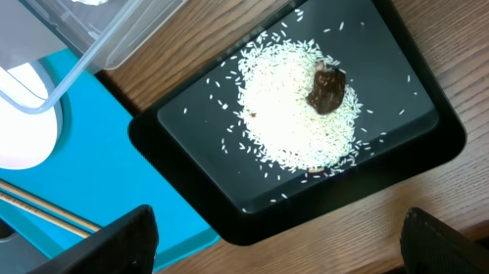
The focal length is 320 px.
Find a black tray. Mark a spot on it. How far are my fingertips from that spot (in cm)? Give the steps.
Where the fingertips would meet: pixel (276, 224), depth ≈ 9.5 cm
Black tray: pixel (216, 177), depth ≈ 37.2 cm
Ahead = object depth - fingertip depth = 37.2 - 9.5 = 27.7 cm
Right of the fingertips ≈ -7.2 cm
Down from the fingertips ≈ 4.7 cm
Total distance = √(ahead² + right² + down²) = √(27.7² + (-7.2)² + 4.7²) = 29.0 cm
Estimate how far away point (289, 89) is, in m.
0.308
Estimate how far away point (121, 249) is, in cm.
7.5
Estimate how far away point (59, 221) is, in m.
0.451
